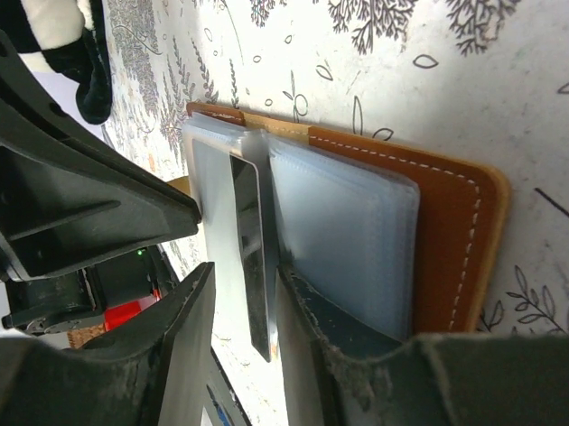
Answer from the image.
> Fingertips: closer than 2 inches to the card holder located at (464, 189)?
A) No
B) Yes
A
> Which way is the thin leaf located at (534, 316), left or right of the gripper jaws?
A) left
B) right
B
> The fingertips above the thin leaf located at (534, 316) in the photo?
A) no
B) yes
B
